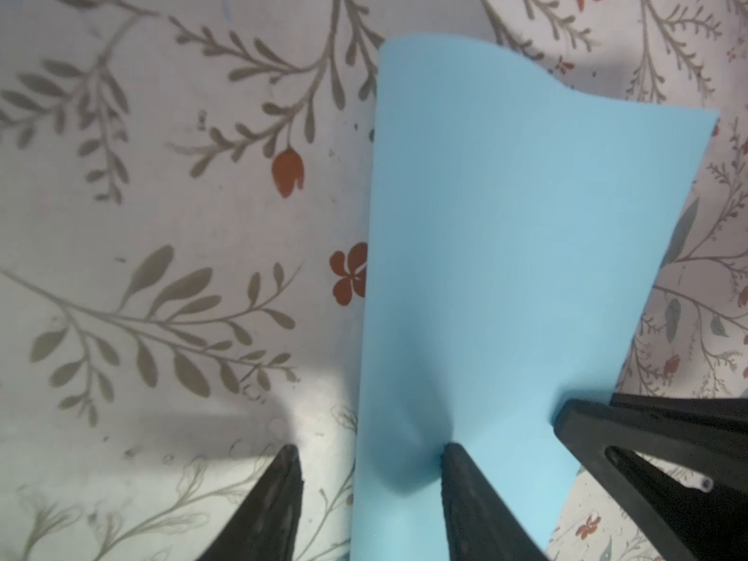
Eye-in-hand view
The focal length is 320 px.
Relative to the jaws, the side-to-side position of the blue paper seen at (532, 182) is 47 mm right.
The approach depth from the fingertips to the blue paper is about 33 mm.
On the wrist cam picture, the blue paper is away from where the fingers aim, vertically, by 70 mm up.
